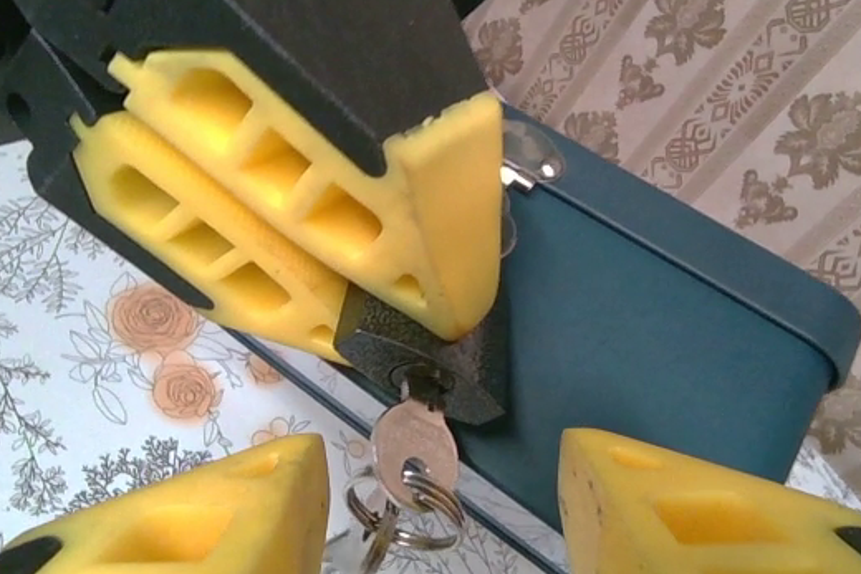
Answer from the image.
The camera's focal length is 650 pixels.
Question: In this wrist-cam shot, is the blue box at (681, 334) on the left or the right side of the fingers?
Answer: right

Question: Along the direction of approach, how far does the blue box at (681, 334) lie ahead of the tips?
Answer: about 1.7 in

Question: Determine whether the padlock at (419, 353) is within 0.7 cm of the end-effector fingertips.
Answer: nope

